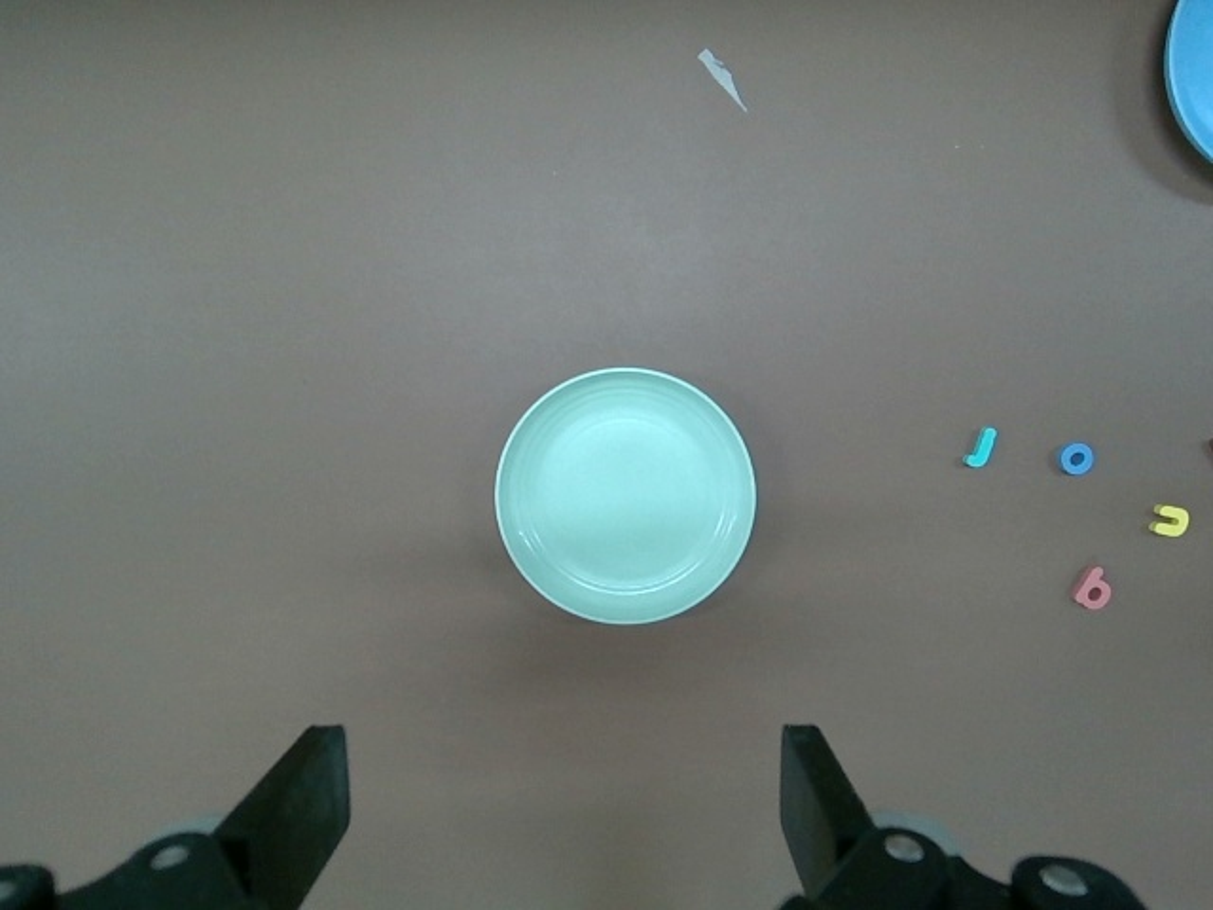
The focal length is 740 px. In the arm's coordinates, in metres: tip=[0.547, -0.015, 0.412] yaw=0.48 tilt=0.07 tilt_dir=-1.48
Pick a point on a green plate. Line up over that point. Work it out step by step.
Green plate: pixel (626, 473)
Where the gripper would land: (614, 460)
Offset right in the picture ~ 0.009 m
Offset up in the picture ~ -0.010 m
Picture right, in the arm's axes = (cos(yaw), sin(yaw)) = (cos(0.48), sin(0.48)) = (0.887, 0.462)
Picture up, in the arm's axes = (-sin(yaw), cos(yaw)) = (-0.462, 0.887)
Move = offset right * picture right + offset up * picture up = 0.009 * (0.887, 0.462) + (-0.010) * (-0.462, 0.887) = (0.013, -0.005) m
Goal = tip + move = (0.547, -0.015) + (0.013, -0.005) = (0.560, -0.020) m
Distance to move = sqrt(0.013**2 + (-0.005)**2) = 0.014 m
Already lined up (within 0.02 m)? 0.014 < 0.02, so yes
